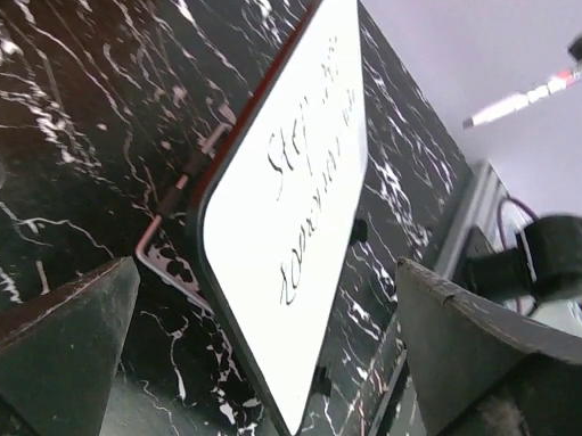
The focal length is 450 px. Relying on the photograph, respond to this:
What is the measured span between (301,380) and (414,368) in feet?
0.543

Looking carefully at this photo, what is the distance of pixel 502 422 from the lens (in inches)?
3.23

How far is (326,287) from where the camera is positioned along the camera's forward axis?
1.082ft

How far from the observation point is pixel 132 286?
0.478 feet

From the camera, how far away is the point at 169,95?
34.9 centimetres

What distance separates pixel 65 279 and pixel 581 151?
2.581ft

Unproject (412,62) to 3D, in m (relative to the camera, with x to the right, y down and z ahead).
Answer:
(0.200, -0.257, 0.738)

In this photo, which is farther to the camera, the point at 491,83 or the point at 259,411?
the point at 491,83

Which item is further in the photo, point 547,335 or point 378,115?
point 378,115

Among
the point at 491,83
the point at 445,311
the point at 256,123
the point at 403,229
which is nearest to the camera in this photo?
the point at 445,311

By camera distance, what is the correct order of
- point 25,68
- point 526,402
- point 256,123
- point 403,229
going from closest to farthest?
point 526,402
point 256,123
point 25,68
point 403,229

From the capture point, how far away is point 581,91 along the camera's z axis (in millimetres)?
684

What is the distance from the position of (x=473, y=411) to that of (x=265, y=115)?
0.142 m

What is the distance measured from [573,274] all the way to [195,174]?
0.404 metres

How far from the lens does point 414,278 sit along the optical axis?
0.132 meters

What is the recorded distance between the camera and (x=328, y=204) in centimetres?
31.8

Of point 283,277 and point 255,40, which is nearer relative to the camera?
point 283,277

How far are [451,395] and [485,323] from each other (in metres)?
0.021

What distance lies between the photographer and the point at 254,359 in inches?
7.97

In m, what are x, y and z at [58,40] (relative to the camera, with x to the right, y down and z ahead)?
(-0.162, -0.124, 0.297)

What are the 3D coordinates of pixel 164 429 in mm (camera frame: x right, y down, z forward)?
(-73, 122, 252)

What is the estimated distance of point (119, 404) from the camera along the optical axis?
240 millimetres

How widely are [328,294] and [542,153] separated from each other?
23.49 inches
